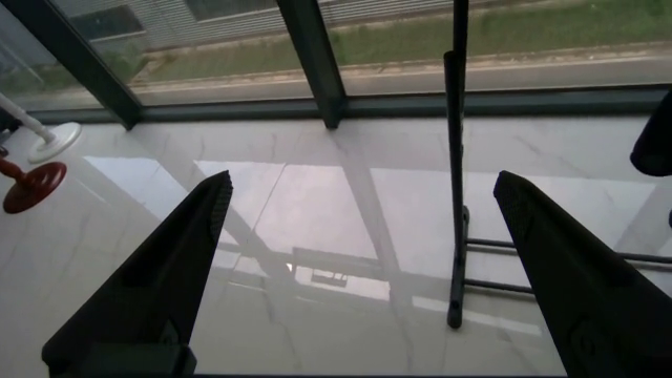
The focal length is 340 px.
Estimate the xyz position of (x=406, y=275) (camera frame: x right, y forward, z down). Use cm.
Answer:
(24.0, 113.0, 27.9)

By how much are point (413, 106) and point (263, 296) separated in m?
1.02

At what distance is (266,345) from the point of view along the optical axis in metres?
1.10

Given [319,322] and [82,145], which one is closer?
[319,322]

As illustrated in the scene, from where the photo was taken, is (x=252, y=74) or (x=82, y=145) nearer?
(x=252, y=74)

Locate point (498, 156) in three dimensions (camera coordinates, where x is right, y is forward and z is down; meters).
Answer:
(0.629, 1.310, -0.130)

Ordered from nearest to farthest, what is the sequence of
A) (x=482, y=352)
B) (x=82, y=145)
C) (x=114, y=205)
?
(x=482, y=352) < (x=114, y=205) < (x=82, y=145)

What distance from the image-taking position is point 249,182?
5.230 feet

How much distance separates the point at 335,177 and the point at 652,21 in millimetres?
1188

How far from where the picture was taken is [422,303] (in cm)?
106.2

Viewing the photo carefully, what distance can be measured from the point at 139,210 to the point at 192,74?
789 mm

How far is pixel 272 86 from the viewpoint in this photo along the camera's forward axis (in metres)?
1.79

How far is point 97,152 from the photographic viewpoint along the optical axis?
212.2 cm

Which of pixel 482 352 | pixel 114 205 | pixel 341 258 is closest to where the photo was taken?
pixel 482 352

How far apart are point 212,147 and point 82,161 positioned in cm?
95.0

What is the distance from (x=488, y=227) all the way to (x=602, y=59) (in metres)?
0.76

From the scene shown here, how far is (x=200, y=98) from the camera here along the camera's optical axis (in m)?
2.02

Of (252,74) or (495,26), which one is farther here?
(252,74)

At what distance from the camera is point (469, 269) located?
1091mm

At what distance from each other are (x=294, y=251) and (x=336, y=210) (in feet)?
0.75

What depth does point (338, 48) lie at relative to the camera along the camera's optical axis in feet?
5.01

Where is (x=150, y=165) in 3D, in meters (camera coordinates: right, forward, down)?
(-1.009, 1.887, -0.141)

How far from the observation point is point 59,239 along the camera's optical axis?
170.4cm
